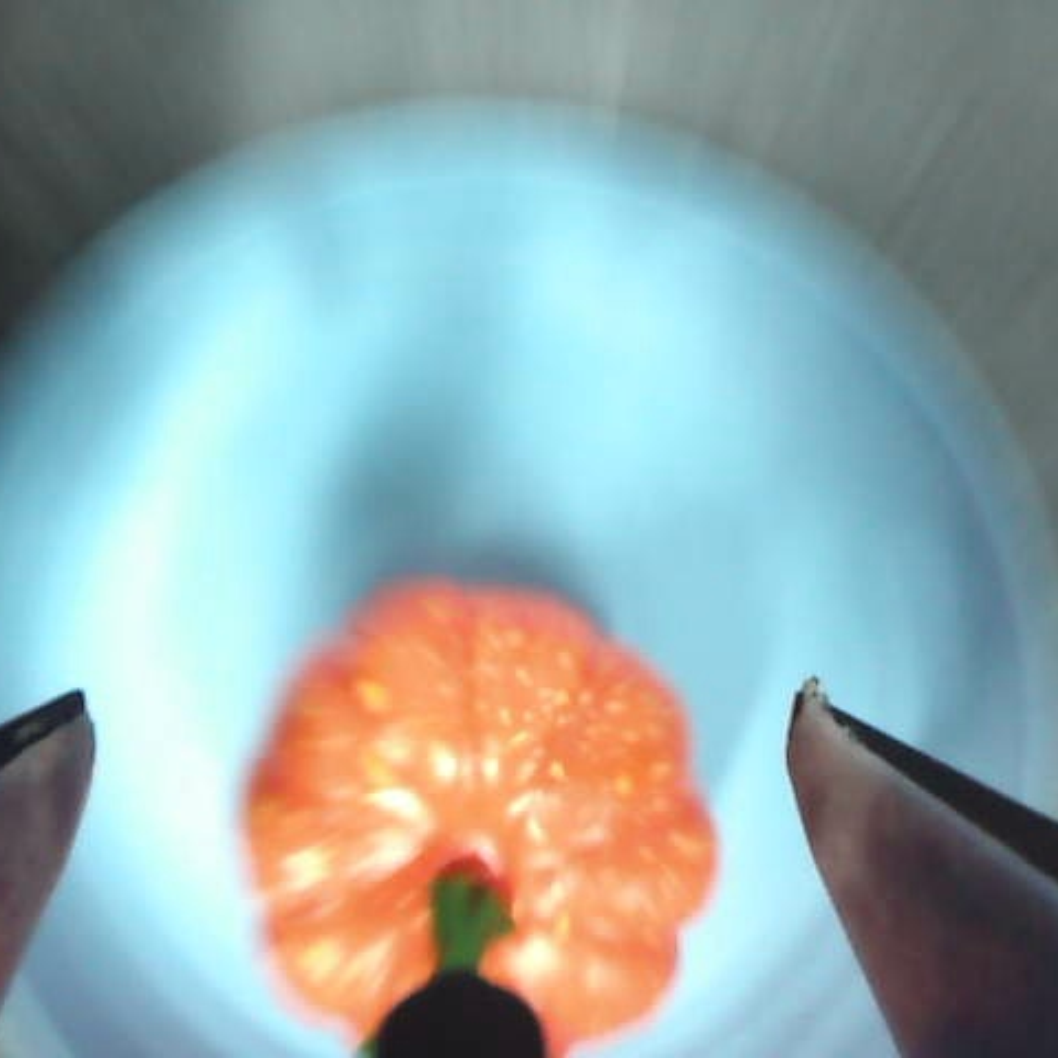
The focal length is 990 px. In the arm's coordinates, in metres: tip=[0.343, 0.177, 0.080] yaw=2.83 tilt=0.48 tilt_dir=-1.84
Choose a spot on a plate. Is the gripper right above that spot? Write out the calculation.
Plate: at (474, 329)
Spot straight below the gripper: (445, 711)
Error right in the picture: about 0.004 m
Error up in the picture: about 0.072 m
Picture right, in the arm's axes = (cos(yaw), sin(yaw)) = (cos(2.83), sin(2.83)) = (-0.952, 0.307)
Picture up, in the arm's axes = (-sin(yaw), cos(yaw)) = (-0.307, -0.952)
Move = error right * picture right + error up * picture up = 0.004 * (-0.952, 0.307) + 0.072 * (-0.307, -0.952) = (-0.026, -0.067) m
New position = tip + move = (0.343, 0.177) + (-0.026, -0.067) = (0.317, 0.110) m
Distance to move = sqrt((-0.026)^2 + (-0.067)^2) = 0.072 m
Lined up (within 0.02 m)? 0.072 >= 0.02, so no
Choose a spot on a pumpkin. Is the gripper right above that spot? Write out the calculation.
Pumpkin: at (483, 816)
Spot straight below the gripper: (445, 711)
Error right in the picture: about 0.006 m
Error up in the picture: about -0.016 m
Picture right, in the arm's axes = (cos(yaw), sin(yaw)) = (cos(2.83), sin(2.83)) = (-0.952, 0.307)
Picture up, in the arm's axes = (-sin(yaw), cos(yaw)) = (-0.307, -0.952)
Move = error right * picture right + error up * picture up = 0.006 * (-0.952, 0.307) + (-0.016) * (-0.307, -0.952) = (-0.001, 0.017) m
New position = tip + move = (0.343, 0.177) + (-0.001, 0.017) = (0.342, 0.194) m
Distance to move = sqrt((-0.001)^2 + 0.017^2) = 0.017 m
Lined up (within 0.02 m)? 0.017 < 0.02, so yes
